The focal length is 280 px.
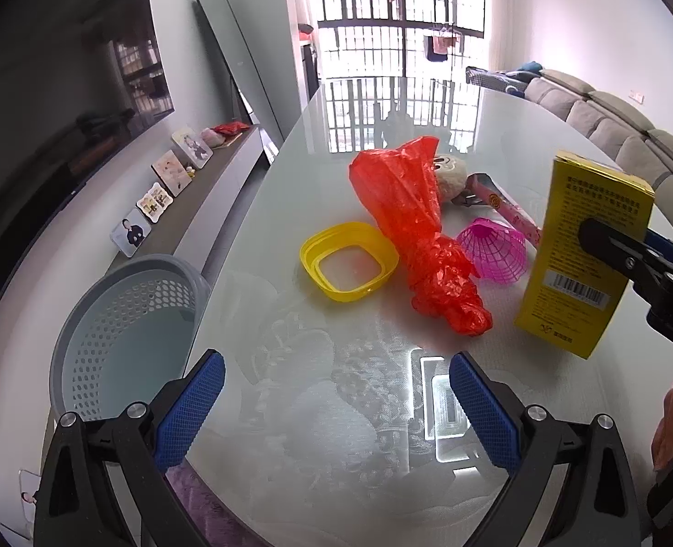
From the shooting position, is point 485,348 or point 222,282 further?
point 222,282

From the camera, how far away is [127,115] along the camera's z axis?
0.720m

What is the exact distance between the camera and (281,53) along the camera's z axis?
161.0 cm

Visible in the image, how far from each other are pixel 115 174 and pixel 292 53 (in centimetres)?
161.2

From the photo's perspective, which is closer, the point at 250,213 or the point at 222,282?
the point at 222,282

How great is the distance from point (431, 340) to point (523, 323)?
2.67 inches

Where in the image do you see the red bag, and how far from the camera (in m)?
(422, 237), 0.172 m

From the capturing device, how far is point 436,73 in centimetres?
285.0

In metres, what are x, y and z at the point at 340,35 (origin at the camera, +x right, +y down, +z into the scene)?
(0.055, -3.107, 2.710)

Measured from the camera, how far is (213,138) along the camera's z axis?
1.319 metres

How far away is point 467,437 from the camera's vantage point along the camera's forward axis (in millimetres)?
136

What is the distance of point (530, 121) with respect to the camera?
53.8cm

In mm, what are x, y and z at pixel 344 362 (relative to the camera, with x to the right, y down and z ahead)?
(5, 58, 179)

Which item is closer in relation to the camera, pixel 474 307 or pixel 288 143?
pixel 474 307

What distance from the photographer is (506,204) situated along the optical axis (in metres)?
0.215

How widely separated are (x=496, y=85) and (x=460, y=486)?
3153 millimetres

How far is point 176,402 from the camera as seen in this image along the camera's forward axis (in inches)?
2.75

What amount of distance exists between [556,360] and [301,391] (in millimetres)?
188

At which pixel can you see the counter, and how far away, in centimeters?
(360,425), 15.0 centimeters
